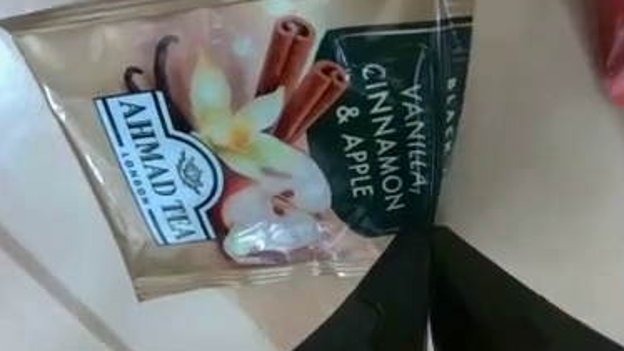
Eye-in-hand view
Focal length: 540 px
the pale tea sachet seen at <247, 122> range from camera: 92mm.
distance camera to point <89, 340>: 155mm.
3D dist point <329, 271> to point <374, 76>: 45mm.
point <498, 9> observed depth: 82mm.
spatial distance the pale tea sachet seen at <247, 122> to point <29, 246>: 78mm.
